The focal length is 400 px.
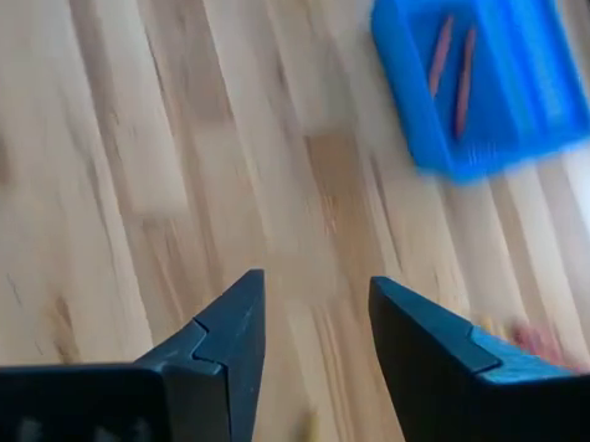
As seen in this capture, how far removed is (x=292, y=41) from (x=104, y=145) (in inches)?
5.91

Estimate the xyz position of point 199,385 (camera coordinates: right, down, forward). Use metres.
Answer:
(-0.011, 0.019, 0.046)

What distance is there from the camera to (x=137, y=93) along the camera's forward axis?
0.268 meters

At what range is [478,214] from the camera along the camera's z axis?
0.308m

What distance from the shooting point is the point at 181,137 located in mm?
271

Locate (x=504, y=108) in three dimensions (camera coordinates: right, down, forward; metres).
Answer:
(0.163, -0.088, 0.314)

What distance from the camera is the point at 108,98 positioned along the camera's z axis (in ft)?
0.866

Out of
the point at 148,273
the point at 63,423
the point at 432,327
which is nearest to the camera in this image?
the point at 63,423

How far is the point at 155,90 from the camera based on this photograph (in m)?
0.270

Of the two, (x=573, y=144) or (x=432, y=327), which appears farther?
(x=573, y=144)

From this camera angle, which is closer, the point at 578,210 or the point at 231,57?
the point at 231,57

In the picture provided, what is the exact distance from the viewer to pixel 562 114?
28.0cm

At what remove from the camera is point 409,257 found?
0.964 ft

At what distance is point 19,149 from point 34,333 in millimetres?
115

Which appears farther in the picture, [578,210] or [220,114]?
[578,210]

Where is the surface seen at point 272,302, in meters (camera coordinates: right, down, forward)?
(-0.015, 0.055, 0.273)

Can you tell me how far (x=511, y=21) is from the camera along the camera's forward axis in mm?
294

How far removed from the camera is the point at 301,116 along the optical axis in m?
0.288

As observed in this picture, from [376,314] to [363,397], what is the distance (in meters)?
0.207

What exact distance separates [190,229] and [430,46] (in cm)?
22.6

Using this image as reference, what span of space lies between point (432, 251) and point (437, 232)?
1.4 centimetres

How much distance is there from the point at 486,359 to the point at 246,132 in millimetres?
240

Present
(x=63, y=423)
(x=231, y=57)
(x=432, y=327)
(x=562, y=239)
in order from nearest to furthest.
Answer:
(x=63, y=423)
(x=432, y=327)
(x=231, y=57)
(x=562, y=239)
